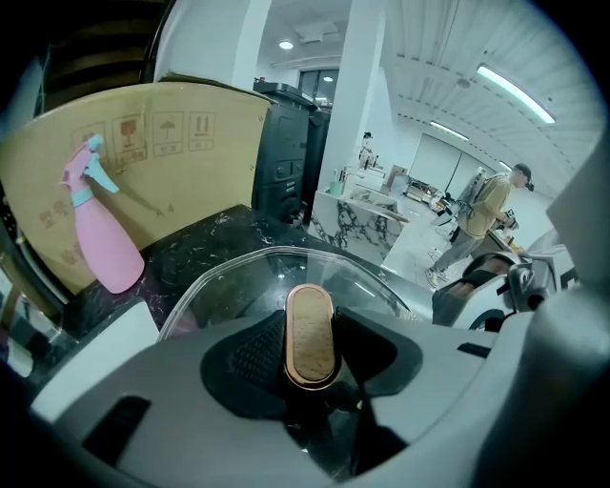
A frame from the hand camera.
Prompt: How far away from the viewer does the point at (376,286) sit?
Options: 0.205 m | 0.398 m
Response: 0.205 m

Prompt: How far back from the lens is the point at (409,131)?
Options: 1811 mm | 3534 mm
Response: 3534 mm

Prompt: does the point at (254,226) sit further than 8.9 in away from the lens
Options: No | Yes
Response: Yes

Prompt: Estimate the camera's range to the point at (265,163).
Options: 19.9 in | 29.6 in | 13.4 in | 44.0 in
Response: 29.6 in

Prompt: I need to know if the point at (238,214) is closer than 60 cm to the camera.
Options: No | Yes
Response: Yes

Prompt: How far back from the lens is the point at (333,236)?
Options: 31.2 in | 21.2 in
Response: 31.2 in

